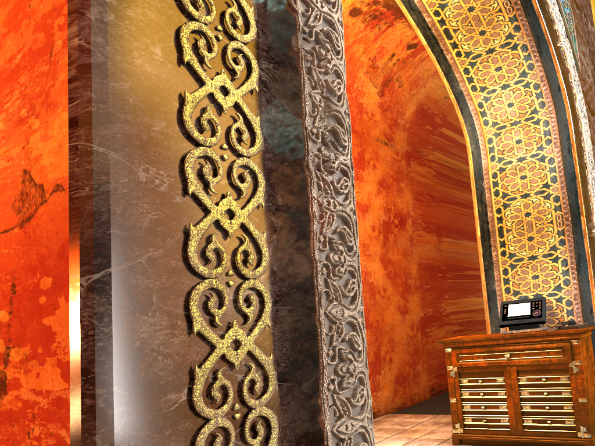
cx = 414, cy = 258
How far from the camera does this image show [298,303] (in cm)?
149

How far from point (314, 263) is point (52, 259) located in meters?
0.61

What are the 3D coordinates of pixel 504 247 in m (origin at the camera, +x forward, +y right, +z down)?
(5.18, 0.91, -0.12)

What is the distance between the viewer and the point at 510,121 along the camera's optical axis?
16.9ft

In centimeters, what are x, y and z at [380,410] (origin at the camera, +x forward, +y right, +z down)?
(681, -46, 209)

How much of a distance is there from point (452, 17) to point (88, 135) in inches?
166

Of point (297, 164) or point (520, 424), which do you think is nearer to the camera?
point (297, 164)

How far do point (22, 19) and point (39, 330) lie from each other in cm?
79

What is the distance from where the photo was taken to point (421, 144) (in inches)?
346

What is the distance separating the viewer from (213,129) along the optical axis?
4.33 feet

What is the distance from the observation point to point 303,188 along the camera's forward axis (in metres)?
1.57

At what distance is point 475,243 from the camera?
33.3ft

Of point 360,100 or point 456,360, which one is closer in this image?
point 456,360

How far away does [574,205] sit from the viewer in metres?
4.81

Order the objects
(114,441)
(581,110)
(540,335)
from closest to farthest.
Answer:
1. (114,441)
2. (540,335)
3. (581,110)

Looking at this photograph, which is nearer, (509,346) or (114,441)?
(114,441)

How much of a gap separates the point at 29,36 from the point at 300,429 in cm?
123

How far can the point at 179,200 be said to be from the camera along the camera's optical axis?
1208mm

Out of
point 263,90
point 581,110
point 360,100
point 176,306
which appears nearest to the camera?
point 176,306

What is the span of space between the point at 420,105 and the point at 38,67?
7.59 m

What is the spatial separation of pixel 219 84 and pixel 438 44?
3.98 m

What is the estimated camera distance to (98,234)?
1.04m

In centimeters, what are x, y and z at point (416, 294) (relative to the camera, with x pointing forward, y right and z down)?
(799, 0, 59)
